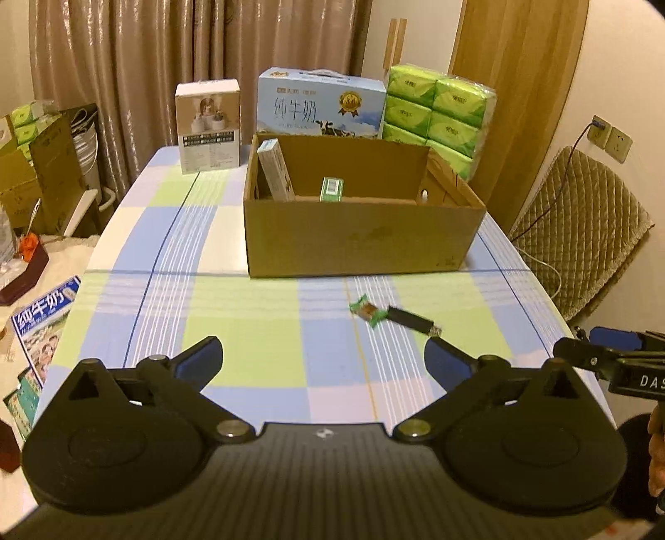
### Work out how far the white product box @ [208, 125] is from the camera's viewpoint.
Close to 55.2 centimetres.

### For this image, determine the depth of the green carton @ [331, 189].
Around 44.9 centimetres.

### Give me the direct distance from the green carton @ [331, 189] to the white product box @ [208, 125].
About 31.7 centimetres apart.

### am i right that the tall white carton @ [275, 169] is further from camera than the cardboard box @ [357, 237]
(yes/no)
Yes

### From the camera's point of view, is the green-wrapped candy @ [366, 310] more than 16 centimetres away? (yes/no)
Yes

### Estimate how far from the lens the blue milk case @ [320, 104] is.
Maybe 59.1 centimetres.

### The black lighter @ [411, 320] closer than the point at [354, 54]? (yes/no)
Yes

